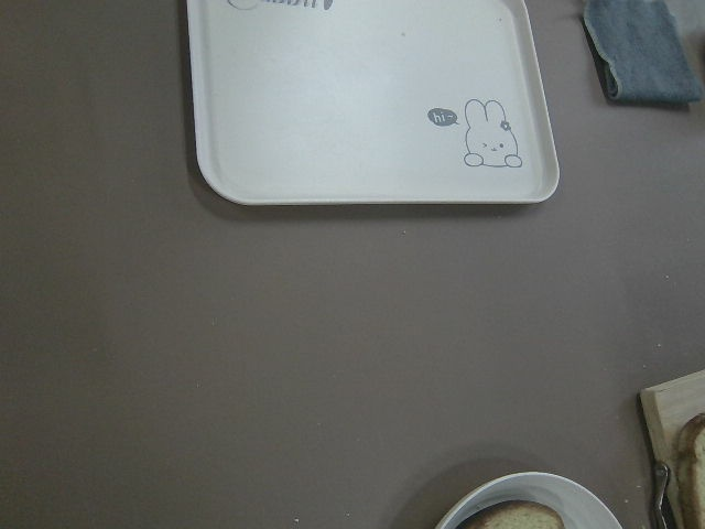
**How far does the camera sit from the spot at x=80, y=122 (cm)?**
33.3 centimeters

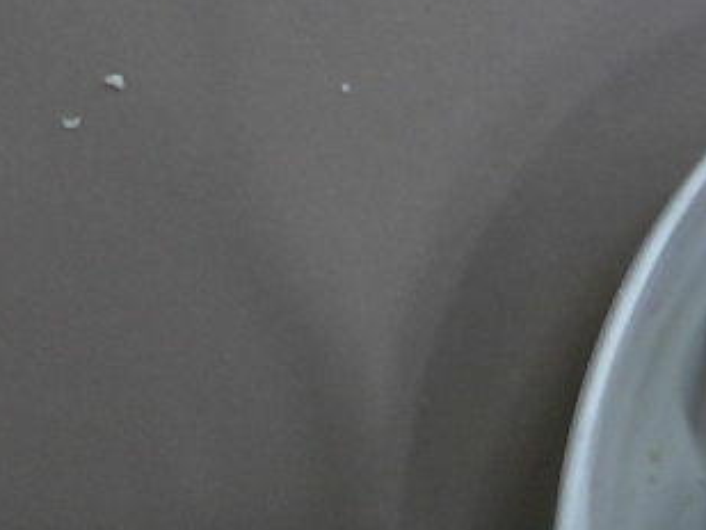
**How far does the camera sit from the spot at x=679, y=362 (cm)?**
17.4 centimeters

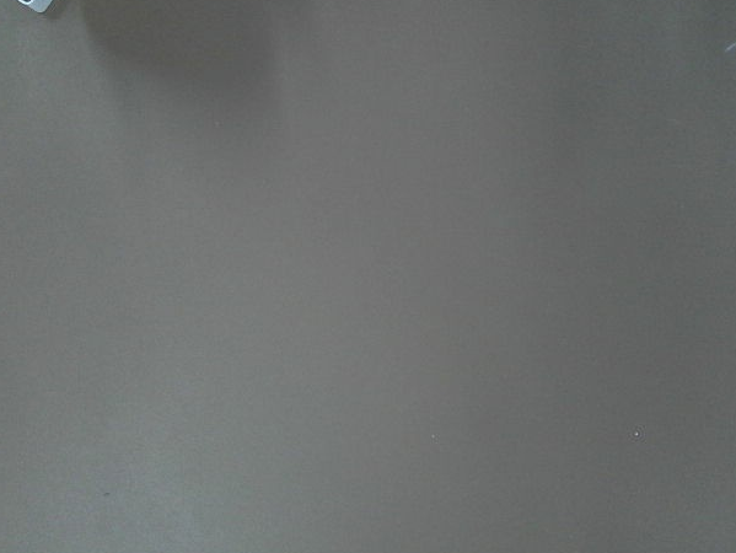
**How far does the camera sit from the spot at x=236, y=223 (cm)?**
35.8 centimeters

